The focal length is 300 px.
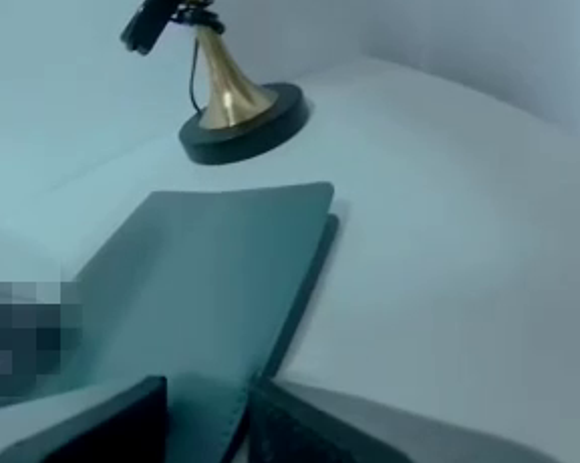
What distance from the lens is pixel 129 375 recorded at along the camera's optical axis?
0.111 meters

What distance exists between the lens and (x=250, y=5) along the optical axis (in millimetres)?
318

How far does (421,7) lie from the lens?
34.4 centimetres

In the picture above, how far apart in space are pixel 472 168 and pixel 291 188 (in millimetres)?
112

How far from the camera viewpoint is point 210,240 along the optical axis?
0.492ft

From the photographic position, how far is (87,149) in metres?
0.353

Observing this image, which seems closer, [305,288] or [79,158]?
[305,288]

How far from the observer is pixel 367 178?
19.7cm

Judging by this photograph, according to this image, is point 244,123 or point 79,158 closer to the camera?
point 244,123

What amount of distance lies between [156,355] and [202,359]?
0.071 ft

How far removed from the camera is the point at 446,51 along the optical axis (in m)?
0.354

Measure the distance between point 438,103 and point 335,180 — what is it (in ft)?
0.422

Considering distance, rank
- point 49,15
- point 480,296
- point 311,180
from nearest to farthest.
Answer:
point 480,296 < point 311,180 < point 49,15

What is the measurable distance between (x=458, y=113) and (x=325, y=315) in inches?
7.81

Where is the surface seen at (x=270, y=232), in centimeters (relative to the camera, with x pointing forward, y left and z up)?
(14.9, 0.9, -0.1)

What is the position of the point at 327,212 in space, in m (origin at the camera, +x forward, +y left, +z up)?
(0.157, -0.019, 0.010)

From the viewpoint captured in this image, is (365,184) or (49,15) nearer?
(365,184)

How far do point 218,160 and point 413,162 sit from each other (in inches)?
6.17

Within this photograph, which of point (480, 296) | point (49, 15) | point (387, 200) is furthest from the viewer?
point (49, 15)

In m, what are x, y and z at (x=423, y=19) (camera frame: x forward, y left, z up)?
(0.352, -0.187, 0.269)

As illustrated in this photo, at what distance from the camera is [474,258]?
13.6cm

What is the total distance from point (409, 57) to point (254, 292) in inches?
17.20

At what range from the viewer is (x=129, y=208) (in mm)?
250
